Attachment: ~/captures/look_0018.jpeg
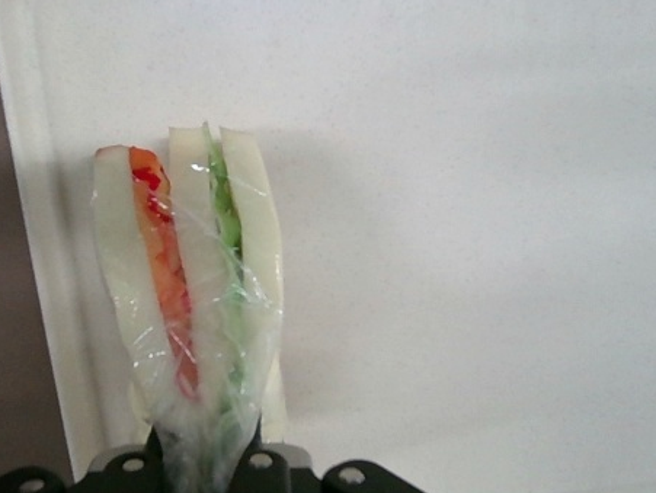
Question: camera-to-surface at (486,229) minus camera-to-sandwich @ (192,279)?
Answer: 9.3cm farther.

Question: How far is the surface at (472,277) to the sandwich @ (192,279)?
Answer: It's about 13.4cm.

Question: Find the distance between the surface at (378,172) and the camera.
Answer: Approximately 21.9cm.

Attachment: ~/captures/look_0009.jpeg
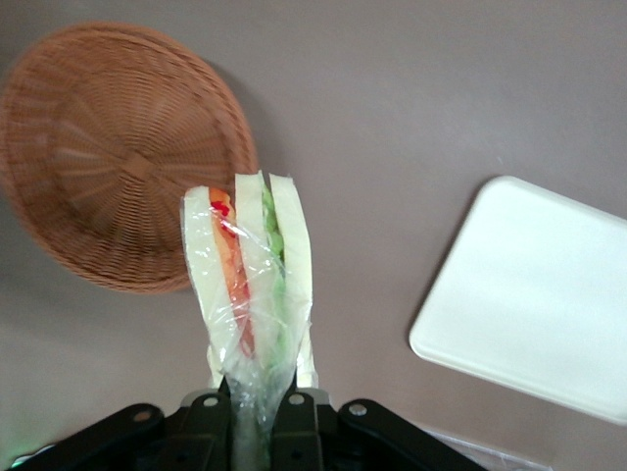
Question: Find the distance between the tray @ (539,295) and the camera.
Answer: The depth is 50.6cm.

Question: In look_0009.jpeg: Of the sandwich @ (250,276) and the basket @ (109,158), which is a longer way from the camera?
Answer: The basket is farther.

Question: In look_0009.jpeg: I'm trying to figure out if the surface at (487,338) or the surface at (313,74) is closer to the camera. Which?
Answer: The surface at (313,74), by the look of it.

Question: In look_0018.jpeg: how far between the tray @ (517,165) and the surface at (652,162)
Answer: Around 5.8cm, point to point.

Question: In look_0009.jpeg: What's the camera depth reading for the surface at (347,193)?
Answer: The surface at (347,193) sits about 47.2cm away.

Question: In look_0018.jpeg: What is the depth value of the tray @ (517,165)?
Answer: The tray @ (517,165) sits about 22.7cm away.

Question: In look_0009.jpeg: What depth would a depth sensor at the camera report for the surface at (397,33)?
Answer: The surface at (397,33) sits about 41.7cm away.

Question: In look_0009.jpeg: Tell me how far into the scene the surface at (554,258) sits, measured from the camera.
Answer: 49.0cm.

